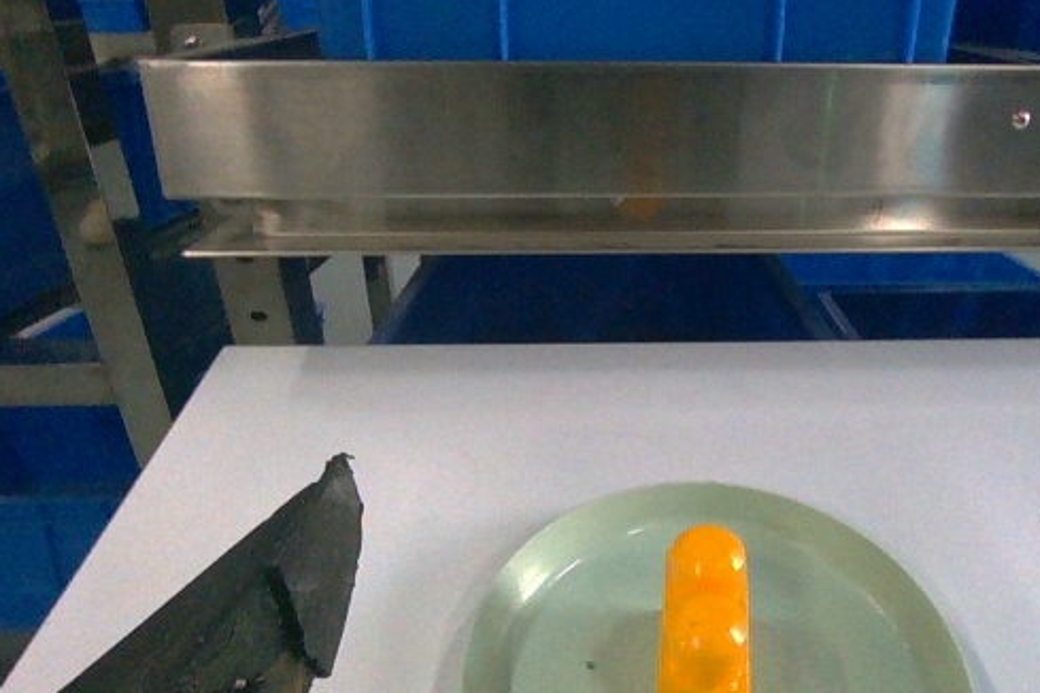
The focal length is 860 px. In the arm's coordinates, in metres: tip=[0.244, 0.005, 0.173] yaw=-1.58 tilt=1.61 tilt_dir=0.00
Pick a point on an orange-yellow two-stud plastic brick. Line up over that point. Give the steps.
Orange-yellow two-stud plastic brick: at (707, 645)
Where the gripper would land: below the picture
Gap right in the picture ≈ 0.018 m
Gap up in the picture ≈ 0.116 m
Picture right, in the arm's axes = (cos(yaw), sin(yaw)) = (cos(-1.58), sin(-1.58)) = (-0.009, -1.000)
Picture up, in the arm's axes = (-sin(yaw), cos(yaw)) = (1.000, -0.009)
Move = gap right · picture right + gap up · picture up = 0.018 · (-0.009, -1.000) + 0.116 · (1.000, -0.009) = (0.116, -0.019) m
Goal = tip + move = (0.244, 0.005) + (0.116, -0.019) = (0.360, -0.014) m
Length of the move = √(0.116² + (-0.019)²) = 0.118 m
Lined up to begin with (within 0.02 m)? 0.118 ≥ 0.02, so no
